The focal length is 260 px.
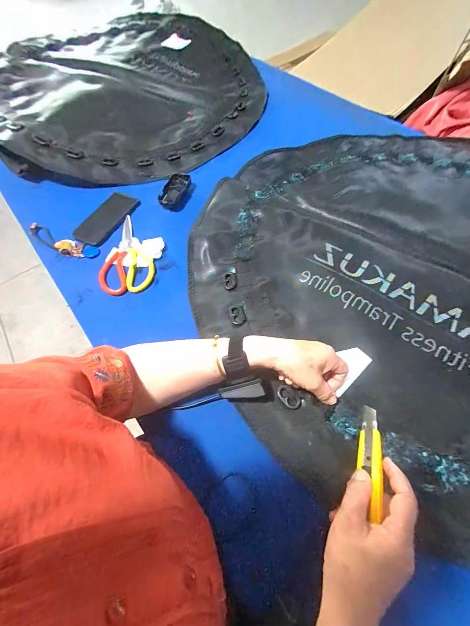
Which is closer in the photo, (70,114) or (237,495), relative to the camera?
(237,495)

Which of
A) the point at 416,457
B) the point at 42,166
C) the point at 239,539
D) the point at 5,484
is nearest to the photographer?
the point at 5,484

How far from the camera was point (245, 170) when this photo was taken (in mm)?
673

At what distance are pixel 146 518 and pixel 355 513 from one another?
0.21m

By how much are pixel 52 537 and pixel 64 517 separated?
0.01 meters

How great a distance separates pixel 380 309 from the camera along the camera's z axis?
457 millimetres

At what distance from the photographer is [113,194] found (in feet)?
2.21

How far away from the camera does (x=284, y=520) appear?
0.33 meters

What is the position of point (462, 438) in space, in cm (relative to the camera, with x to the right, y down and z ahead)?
(31.9, 17.6, 36.8)

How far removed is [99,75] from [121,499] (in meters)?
1.16

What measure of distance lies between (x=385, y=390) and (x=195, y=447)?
30.5cm

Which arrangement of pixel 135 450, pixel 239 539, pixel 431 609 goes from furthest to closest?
1. pixel 431 609
2. pixel 239 539
3. pixel 135 450

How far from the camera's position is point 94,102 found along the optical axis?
31.00 inches

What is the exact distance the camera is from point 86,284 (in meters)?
0.53

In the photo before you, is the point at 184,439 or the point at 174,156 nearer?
the point at 184,439

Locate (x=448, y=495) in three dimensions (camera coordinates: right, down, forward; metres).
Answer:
(0.279, 0.238, 0.342)

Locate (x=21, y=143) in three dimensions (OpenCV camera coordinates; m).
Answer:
(-0.544, -0.431, 0.667)

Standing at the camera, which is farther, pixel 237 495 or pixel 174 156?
pixel 174 156

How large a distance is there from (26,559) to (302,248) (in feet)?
1.75

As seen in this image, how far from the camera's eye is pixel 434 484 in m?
0.35

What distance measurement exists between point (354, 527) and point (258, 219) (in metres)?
0.52

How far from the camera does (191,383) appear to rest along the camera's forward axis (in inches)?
14.97

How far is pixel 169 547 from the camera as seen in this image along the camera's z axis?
222mm
